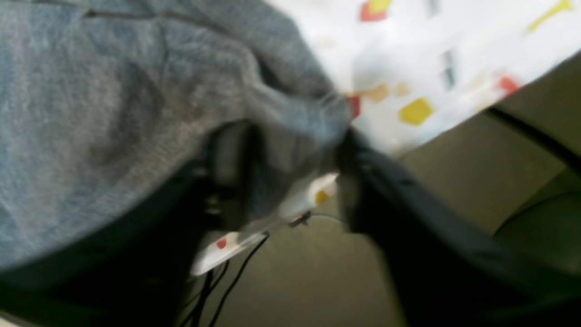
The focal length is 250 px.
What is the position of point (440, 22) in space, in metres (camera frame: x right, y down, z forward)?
(0.057, -0.054, 0.094)

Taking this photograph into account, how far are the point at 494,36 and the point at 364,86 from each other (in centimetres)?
5.1

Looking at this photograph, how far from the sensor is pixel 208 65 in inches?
3.75

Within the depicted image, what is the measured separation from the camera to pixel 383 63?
0.103 metres

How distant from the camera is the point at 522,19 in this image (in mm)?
92

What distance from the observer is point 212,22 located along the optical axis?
3.58 inches

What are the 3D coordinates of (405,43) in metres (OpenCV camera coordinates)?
(0.046, -0.048, 0.099)

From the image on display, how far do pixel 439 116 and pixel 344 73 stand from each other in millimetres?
46

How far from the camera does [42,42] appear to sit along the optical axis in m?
0.094

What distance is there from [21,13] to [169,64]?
0.183 ft

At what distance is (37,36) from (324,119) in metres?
0.114

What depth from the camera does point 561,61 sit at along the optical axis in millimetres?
97

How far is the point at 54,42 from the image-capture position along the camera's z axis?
0.094 meters

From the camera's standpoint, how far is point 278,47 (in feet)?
0.302

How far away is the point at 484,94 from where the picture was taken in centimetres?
10.4

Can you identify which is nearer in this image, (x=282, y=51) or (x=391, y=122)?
(x=282, y=51)

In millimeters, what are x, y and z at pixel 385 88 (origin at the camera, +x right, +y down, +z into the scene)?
(41, -33, 107)

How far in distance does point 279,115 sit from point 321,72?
23 millimetres

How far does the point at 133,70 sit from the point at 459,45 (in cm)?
12.9
